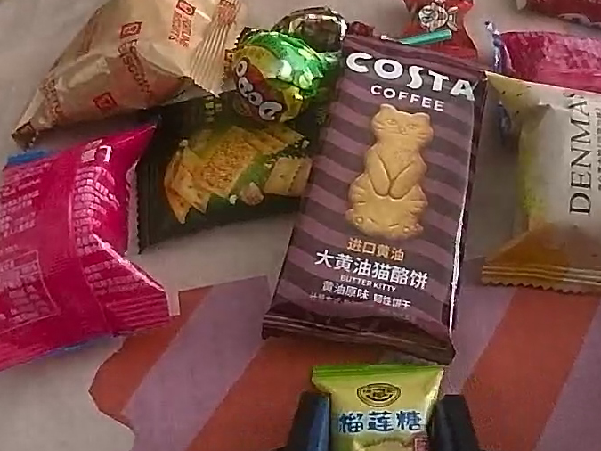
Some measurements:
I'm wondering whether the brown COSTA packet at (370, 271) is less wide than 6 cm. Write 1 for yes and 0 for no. 1
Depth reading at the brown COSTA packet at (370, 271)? 12.9 cm.
